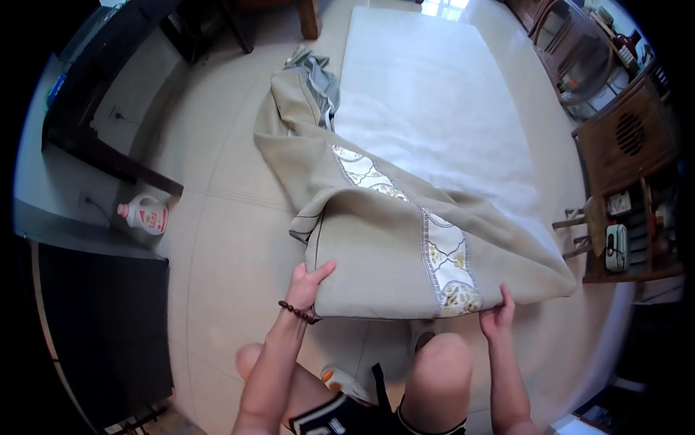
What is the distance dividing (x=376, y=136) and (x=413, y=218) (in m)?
0.464

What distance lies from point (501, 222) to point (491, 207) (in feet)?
0.181

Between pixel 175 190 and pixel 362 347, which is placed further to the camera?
pixel 175 190

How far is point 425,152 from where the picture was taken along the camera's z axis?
797 mm

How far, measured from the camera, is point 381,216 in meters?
0.487

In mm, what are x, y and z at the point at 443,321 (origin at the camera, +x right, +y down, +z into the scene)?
(303, 364, 636)

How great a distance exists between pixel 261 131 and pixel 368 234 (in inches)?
27.46

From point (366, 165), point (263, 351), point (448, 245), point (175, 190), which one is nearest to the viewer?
point (263, 351)

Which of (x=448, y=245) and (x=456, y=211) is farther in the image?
(x=456, y=211)

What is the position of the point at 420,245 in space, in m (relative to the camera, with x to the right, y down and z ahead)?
(0.148, 0.073, 0.468)

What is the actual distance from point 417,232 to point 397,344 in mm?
456

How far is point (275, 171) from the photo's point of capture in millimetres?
803

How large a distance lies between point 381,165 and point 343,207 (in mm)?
234

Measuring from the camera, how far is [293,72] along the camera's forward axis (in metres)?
0.862

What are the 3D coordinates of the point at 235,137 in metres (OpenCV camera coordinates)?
(-0.545, -0.348, 0.890)

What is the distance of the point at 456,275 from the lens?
0.424 m

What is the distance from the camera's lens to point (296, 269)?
415 mm

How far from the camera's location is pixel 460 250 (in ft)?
1.495

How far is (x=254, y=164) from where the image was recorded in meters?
0.871

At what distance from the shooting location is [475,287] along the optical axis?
40.2cm

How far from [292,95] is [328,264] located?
791 millimetres

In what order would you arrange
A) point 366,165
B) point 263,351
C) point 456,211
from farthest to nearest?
1. point 366,165
2. point 456,211
3. point 263,351
